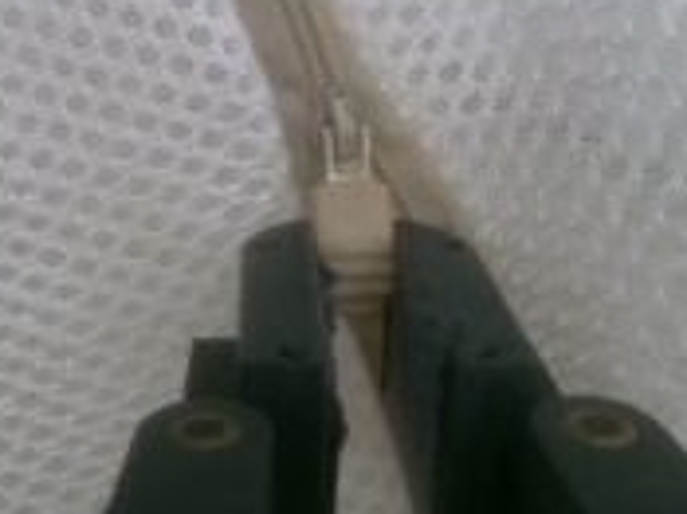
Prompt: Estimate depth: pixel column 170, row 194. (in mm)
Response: 99

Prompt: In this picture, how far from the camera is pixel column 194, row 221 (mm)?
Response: 102

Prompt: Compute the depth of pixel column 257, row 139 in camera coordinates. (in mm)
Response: 99

